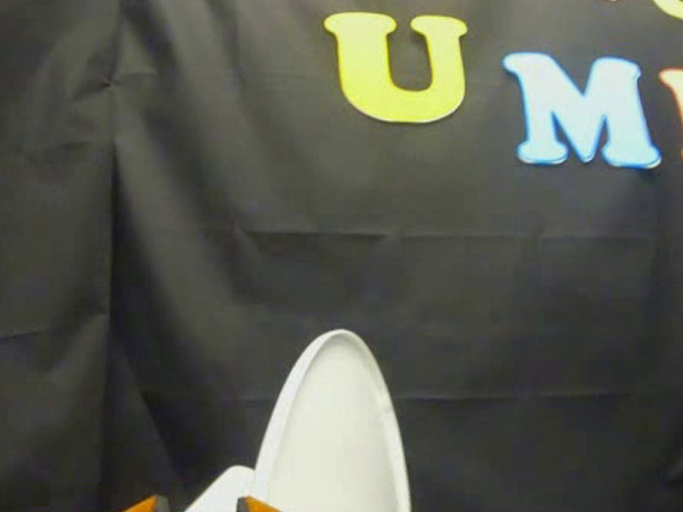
Operator: Give the 3D distance separating the spot at pixel (618, 329) and the spot at pixel (86, 416).
1. 71.9 cm
2. 118.2 cm
3. 194.1 cm
Robot: 2
Operator: What's the camera's distance to the spot at pixel (37, 112)?
1. 276.3 cm
2. 42.3 cm
3. 79.1 cm
4. 147.8 cm
Robot: 3
Operator: Between the spot at pixel (86, 416) and the spot at pixel (180, 499), which is further from where the shot was taken?
1. the spot at pixel (180, 499)
2. the spot at pixel (86, 416)
Robot: 1
Operator: does the spot at pixel (508, 311) exceed 300 cm in distance from the camera
1. No
2. Yes
Robot: 1
Operator: How far off is the spot at pixel (447, 49) from whoever took this picture?
1. 108.3 cm
2. 26.2 cm
3. 53.3 cm
4. 220.3 cm
Robot: 1
Operator: please estimate depth for the spot at pixel (561, 66)
1. 106.6 cm
2. 53.3 cm
Robot: 1
